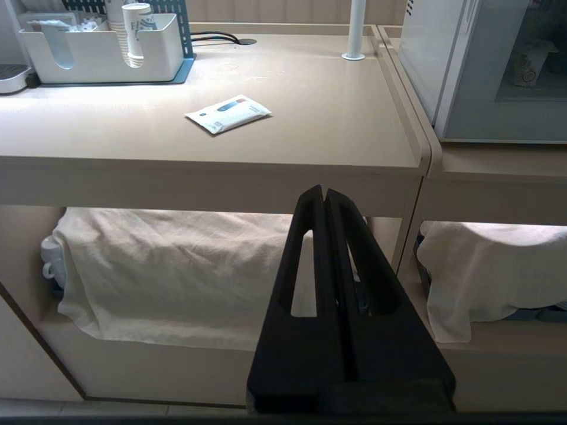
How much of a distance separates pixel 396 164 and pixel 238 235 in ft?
1.46

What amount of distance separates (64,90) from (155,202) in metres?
0.37

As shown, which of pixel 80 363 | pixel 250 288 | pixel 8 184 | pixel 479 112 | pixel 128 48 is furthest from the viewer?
pixel 80 363

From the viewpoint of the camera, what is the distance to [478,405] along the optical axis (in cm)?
104.6

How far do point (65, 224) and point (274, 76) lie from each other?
0.60 metres

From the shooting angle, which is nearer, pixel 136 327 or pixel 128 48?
pixel 128 48

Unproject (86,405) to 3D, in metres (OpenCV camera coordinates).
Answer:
(-0.597, 0.586, 1.168)

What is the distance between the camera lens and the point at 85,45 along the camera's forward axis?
762 millimetres

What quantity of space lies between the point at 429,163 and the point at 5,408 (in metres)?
1.39

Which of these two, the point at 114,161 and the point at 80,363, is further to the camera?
the point at 80,363

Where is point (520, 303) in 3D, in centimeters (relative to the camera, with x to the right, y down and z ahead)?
(55.0, 21.0, 87.5)

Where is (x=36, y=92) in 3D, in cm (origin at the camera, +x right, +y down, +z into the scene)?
(-49.6, -24.1, 78.4)

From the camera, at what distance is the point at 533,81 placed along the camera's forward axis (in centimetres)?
63.3

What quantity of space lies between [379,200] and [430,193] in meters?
0.08

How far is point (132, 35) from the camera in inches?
30.01

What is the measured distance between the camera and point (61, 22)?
75.5 centimetres

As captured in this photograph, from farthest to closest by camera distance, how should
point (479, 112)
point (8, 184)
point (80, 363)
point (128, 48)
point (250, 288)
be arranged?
point (80, 363), point (250, 288), point (128, 48), point (8, 184), point (479, 112)

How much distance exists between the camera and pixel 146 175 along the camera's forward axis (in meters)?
0.60

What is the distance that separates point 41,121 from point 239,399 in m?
0.87

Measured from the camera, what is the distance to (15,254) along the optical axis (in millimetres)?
861

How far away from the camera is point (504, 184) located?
22.20 inches

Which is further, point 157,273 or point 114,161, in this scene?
point 157,273

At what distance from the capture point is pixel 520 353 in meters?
0.87
